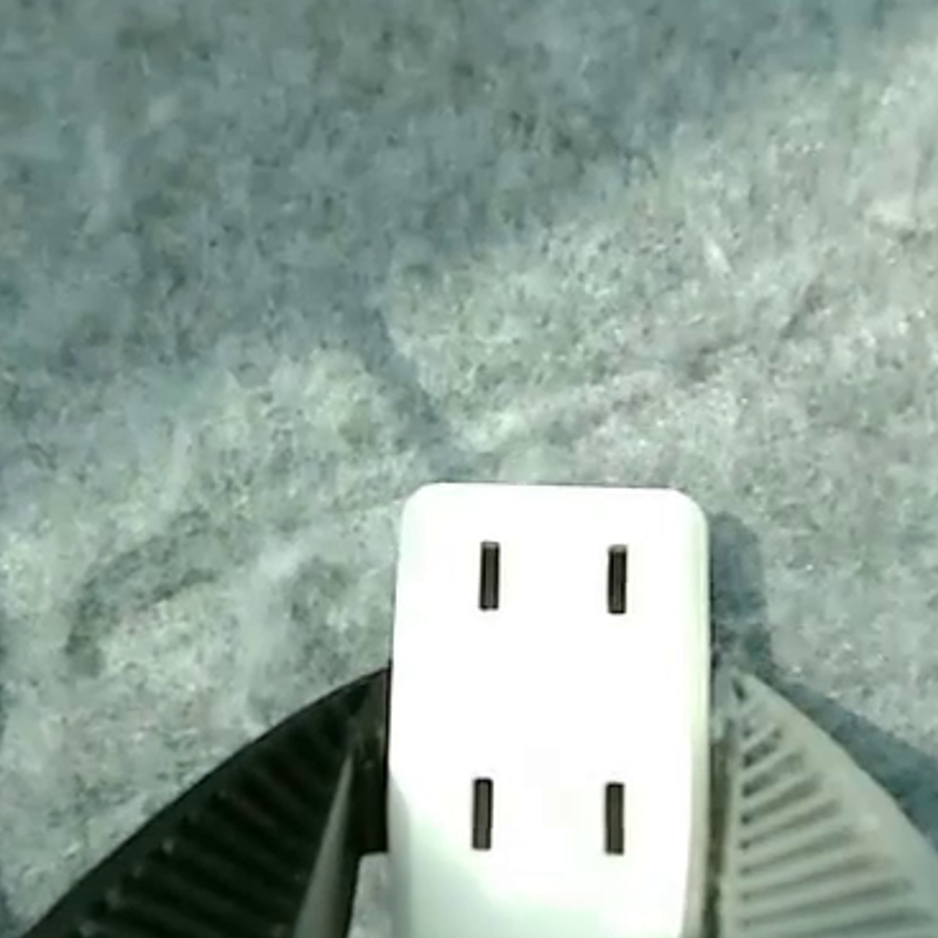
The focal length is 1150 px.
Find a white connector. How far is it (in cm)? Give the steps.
Pixel: (553, 604)
Edges: (389, 788), (706, 788)
Size in pixels = 706 - 389 = 317 px
Real size ~ 3.0 cm
Depth = focal length * real size / size in pixels = 1150 * 3.0 / 317 = 10.9 cm
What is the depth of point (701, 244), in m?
0.119
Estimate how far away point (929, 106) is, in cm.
11.7
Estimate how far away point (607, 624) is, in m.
0.111
